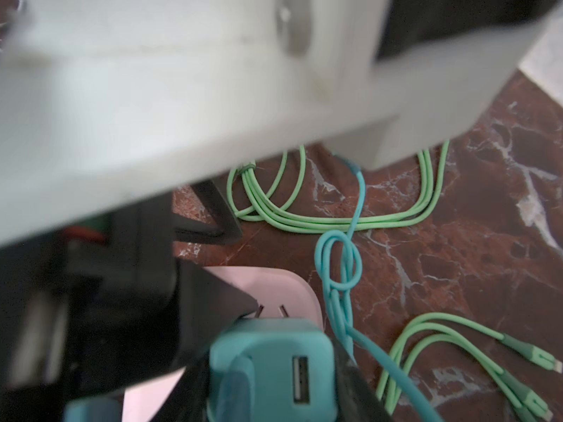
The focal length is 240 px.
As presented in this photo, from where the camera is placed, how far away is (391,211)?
182 mm

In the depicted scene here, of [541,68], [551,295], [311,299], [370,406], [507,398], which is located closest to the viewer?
[370,406]

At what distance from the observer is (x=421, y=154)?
0.635ft

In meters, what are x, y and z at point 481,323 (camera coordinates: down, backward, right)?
(0.071, -0.167, 0.133)

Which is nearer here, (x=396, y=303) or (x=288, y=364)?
(x=288, y=364)

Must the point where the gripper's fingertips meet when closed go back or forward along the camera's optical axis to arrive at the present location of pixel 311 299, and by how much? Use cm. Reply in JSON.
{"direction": "forward", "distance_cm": 3.4}

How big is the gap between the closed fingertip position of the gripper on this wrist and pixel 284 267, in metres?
0.07

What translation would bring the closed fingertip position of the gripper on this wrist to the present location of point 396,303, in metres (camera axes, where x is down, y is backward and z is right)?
(0.008, -0.071, 0.083)

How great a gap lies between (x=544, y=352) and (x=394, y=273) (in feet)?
0.33

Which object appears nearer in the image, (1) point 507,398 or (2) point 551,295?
(1) point 507,398

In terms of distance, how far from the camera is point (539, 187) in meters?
0.20

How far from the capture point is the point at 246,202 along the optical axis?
0.17 metres

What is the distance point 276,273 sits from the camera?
0.13 meters

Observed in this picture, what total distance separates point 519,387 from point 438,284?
6.6cm

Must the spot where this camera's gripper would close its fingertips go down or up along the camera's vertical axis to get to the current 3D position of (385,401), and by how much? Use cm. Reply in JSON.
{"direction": "down", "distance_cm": 5.6}

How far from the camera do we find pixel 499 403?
155 millimetres

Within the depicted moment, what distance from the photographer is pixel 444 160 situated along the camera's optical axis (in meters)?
0.19

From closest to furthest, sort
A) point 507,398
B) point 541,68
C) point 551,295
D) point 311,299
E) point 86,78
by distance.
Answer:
1. point 86,78
2. point 311,299
3. point 507,398
4. point 551,295
5. point 541,68

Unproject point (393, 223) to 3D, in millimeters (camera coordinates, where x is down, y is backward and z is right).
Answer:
(8, -173, 78)

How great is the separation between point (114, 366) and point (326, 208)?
14.9cm

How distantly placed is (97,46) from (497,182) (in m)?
0.26

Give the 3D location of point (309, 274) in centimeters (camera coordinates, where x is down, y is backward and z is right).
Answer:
(4.0, -16.3, 1.9)

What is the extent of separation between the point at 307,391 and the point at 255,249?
97 millimetres

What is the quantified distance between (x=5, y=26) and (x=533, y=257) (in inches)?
17.91

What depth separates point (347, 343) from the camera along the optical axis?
0.15 m

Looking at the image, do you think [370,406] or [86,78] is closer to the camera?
[86,78]

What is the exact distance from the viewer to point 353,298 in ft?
0.53
